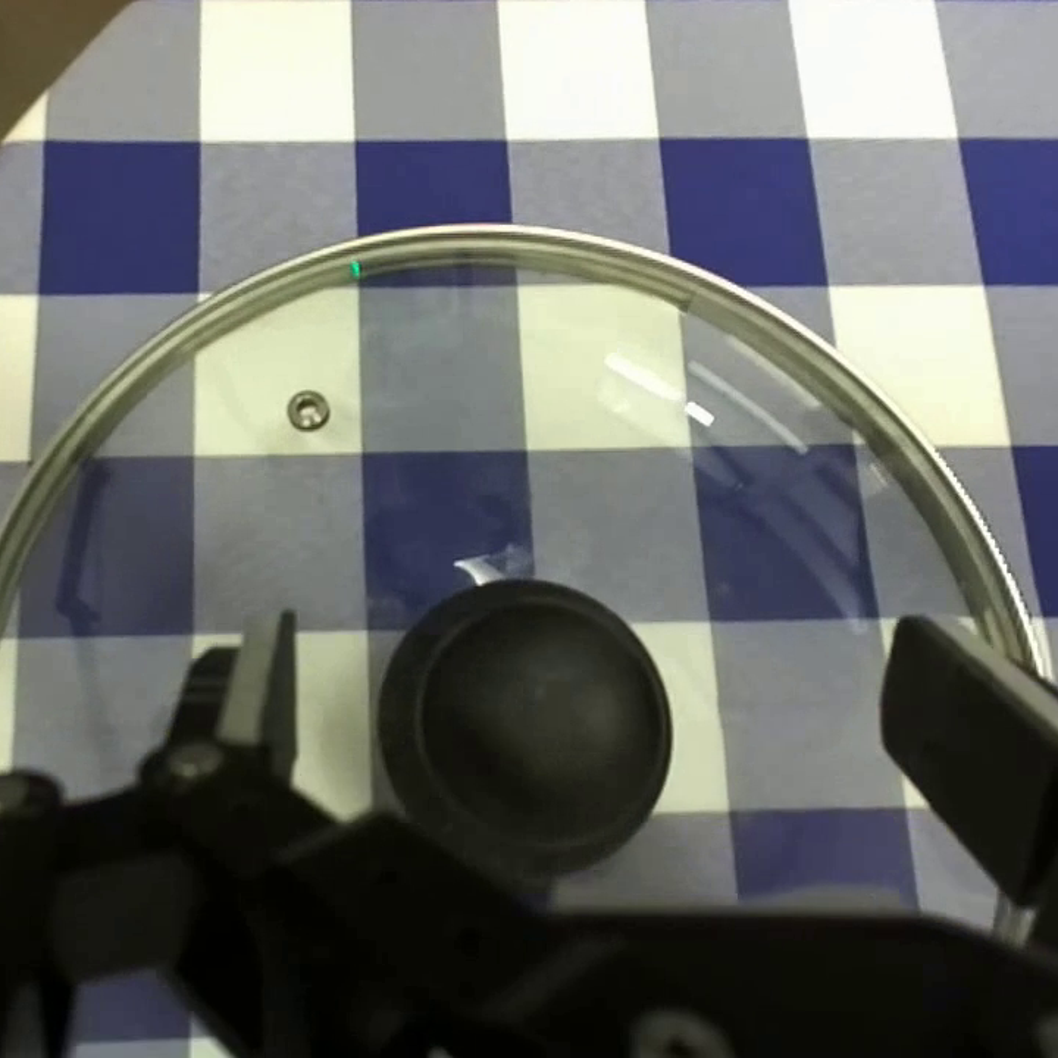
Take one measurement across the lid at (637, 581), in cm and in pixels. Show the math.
Physical size ≈ 23.6 cm
Opposite edges: (34, 465), (1041, 660)
Size in the image = √((1041 − 34)² + (660 − 465)²) = 1026 px
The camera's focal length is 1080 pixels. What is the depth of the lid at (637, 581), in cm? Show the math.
Depth = focal length × physical size / size in the image = 1080 × 23.6 / 1026 = 24.8 cm
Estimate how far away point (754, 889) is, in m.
0.240
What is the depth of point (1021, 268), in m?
0.278
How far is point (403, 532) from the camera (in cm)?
25.7
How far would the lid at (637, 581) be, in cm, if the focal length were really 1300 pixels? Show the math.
Depth = focal length × physical size / size in the image = 1300 × 23.6 / 1026 = 29.9 cm
